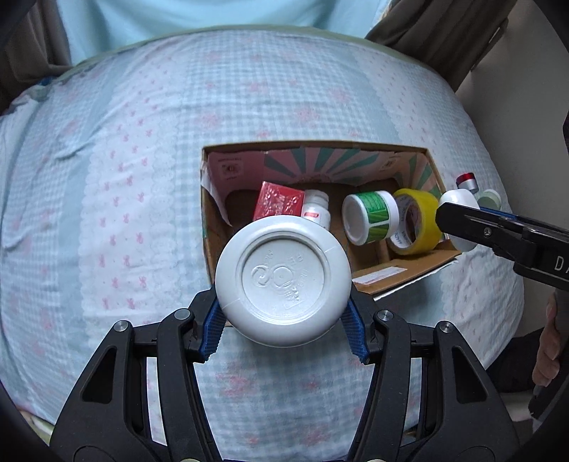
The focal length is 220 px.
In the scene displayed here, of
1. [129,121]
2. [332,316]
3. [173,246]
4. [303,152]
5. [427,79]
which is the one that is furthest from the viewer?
[427,79]

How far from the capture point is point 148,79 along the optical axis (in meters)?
0.336

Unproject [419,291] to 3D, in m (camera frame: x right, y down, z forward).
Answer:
(0.228, 0.125, 0.304)

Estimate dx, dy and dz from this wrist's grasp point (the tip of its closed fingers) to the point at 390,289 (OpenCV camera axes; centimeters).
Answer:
(10.8, 3.8, 6.6)

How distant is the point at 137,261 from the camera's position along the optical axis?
0.800ft

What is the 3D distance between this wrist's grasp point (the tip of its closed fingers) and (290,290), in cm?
6.1

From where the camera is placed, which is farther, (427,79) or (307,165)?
(427,79)

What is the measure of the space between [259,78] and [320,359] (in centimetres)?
49.6

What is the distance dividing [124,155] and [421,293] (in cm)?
55.1

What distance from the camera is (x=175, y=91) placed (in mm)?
335

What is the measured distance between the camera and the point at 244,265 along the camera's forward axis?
7.4 centimetres

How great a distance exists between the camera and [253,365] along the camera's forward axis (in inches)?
9.08

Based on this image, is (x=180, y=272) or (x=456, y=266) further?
(x=456, y=266)

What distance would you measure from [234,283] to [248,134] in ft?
1.001

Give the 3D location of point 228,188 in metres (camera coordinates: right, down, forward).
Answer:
(-0.074, -0.038, 0.279)

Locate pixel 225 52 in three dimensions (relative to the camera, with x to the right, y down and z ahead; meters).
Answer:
(-0.136, -0.382, 0.388)

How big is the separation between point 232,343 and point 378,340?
231 millimetres

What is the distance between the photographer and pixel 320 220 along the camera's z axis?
25.9 cm

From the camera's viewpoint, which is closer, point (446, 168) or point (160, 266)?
point (160, 266)

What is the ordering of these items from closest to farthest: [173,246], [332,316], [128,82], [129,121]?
[332,316], [173,246], [129,121], [128,82]

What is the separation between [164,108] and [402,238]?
464 mm

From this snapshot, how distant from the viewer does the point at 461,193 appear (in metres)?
0.137

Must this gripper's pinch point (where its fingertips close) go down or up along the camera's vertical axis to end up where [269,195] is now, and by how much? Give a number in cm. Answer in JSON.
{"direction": "up", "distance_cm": 5.5}

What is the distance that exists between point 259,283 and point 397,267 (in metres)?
0.238

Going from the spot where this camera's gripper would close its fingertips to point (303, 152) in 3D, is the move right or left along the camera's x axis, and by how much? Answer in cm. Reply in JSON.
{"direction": "right", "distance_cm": 2.1}

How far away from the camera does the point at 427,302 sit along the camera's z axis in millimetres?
300

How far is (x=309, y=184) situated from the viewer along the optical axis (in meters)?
0.315
